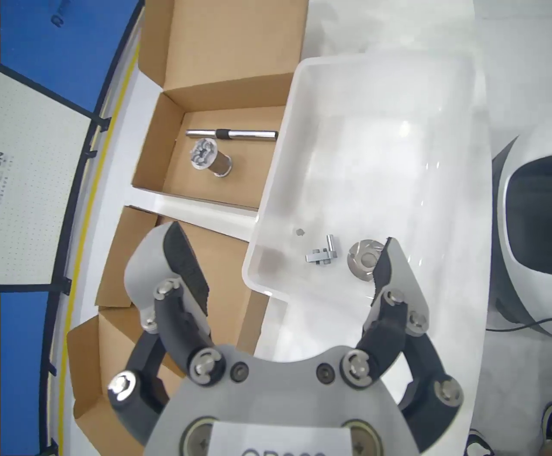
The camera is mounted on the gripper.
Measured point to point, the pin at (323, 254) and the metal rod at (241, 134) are 268 mm apart.
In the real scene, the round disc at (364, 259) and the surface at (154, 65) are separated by 554 mm, point to point.
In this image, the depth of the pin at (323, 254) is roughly 290 mm.
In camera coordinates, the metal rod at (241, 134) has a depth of 386 mm.
